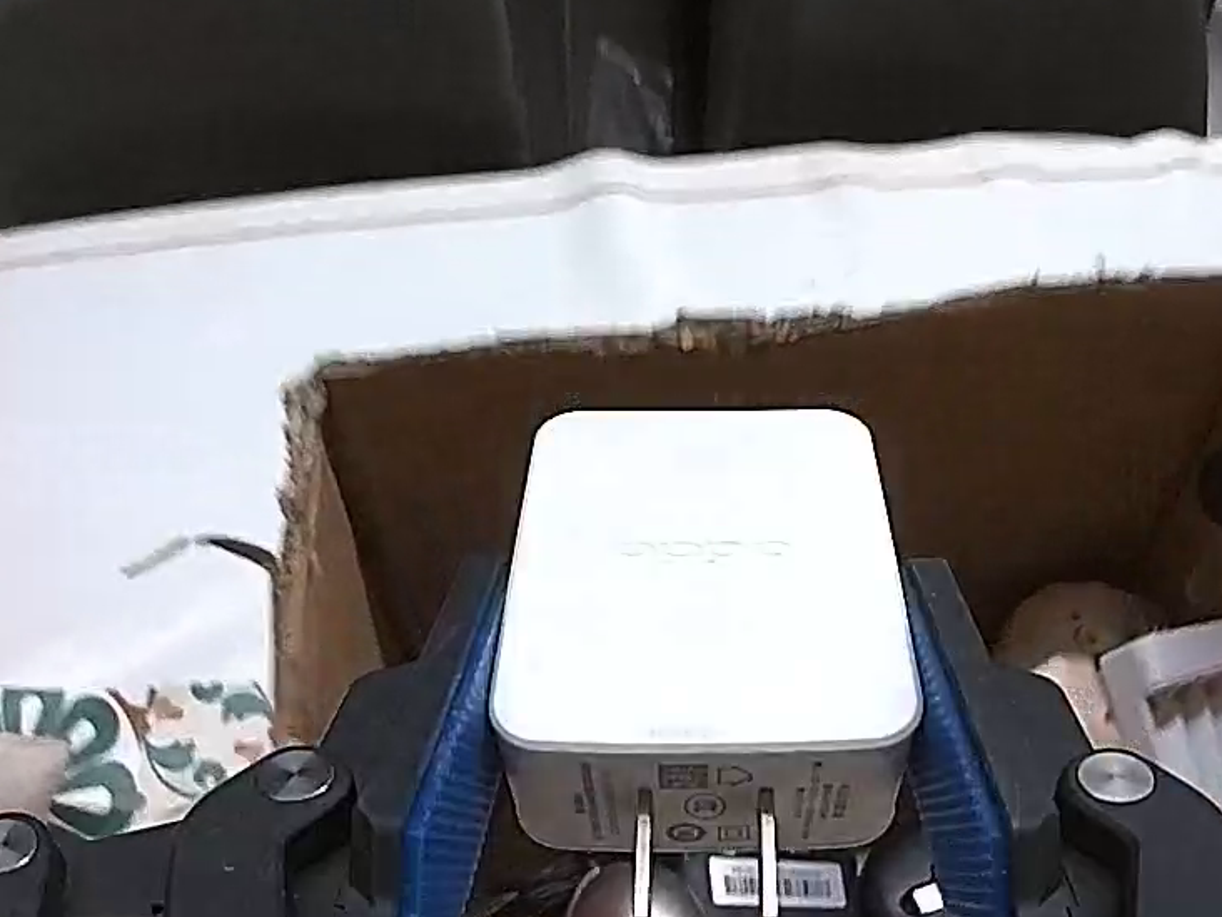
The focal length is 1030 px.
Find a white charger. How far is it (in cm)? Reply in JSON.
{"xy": [700, 670], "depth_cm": 9.6}
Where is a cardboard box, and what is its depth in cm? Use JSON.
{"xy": [1044, 430], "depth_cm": 24.3}
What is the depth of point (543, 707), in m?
0.09
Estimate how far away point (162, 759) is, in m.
0.27
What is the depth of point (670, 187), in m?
0.52
